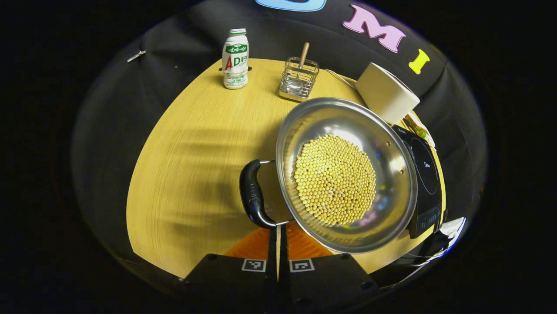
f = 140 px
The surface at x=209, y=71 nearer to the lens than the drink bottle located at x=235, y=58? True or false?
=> False
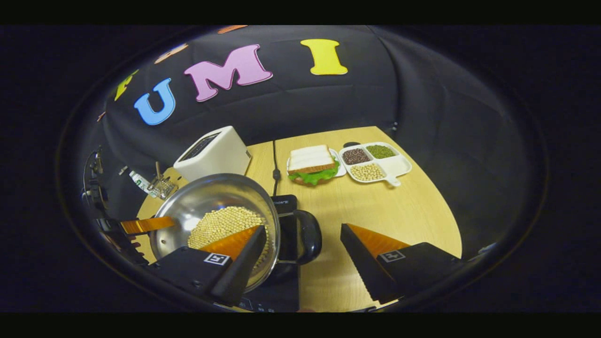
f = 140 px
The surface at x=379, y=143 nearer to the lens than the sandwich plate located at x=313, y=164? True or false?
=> False
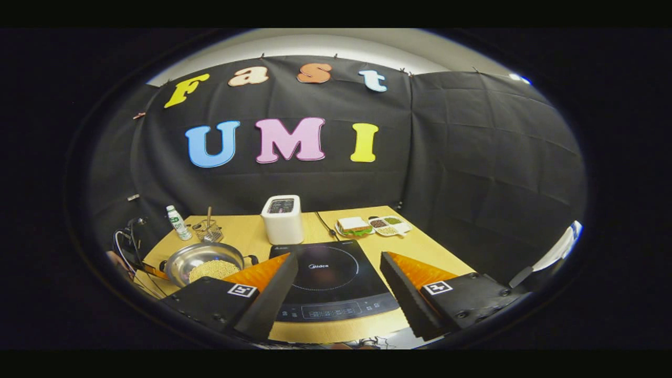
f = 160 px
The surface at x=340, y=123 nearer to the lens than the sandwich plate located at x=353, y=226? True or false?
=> False
